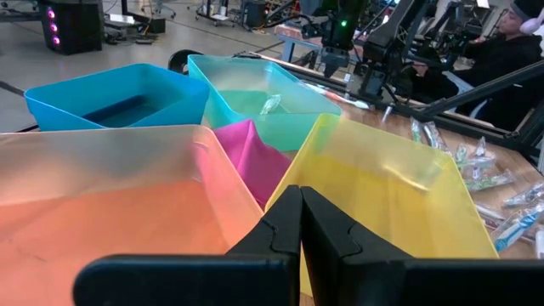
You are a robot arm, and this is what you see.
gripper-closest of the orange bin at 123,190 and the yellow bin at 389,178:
the orange bin
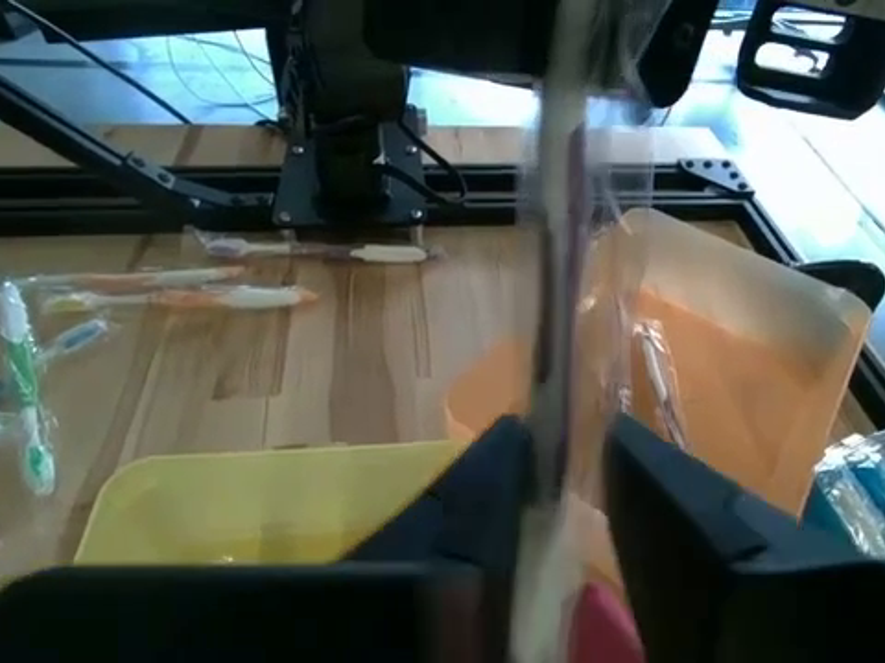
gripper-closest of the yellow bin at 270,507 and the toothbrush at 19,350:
the yellow bin
